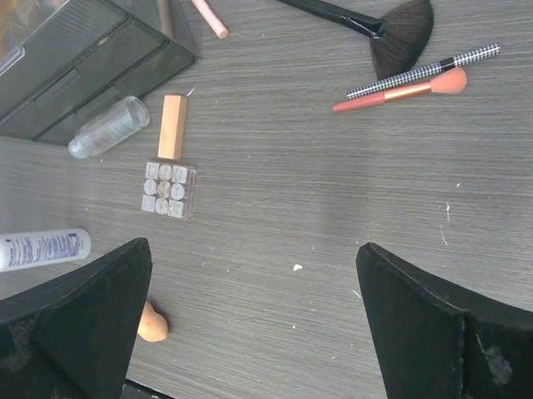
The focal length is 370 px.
(1) From the wrist camera, does the brush handle at [488, 50] show up left or right of the gripper? Tell me briefly.
Solution: Right, that's it.
(2) gripper pushed 400mm where it points... still short of the brush handle at [488, 50]?
Solution: Nope.
